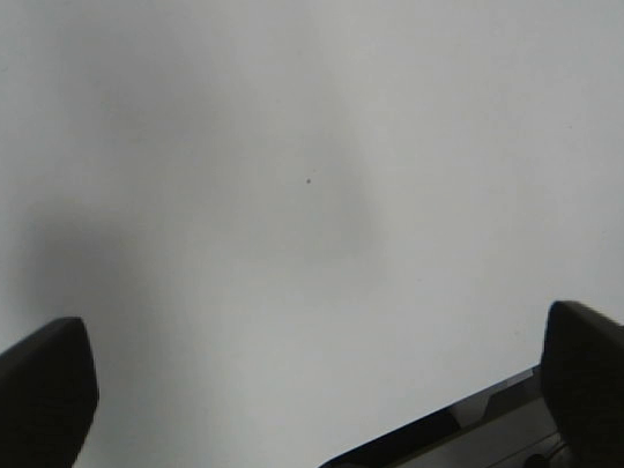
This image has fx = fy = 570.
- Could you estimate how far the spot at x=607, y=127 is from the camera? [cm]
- 32.5 centimetres.
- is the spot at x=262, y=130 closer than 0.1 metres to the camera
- Nope.
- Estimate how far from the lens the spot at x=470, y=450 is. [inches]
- 12.1 inches.
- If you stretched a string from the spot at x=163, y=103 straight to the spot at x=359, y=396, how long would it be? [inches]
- 6.6 inches.
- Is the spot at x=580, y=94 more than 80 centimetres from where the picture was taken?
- Nope.
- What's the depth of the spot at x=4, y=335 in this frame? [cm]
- 23.1 centimetres.
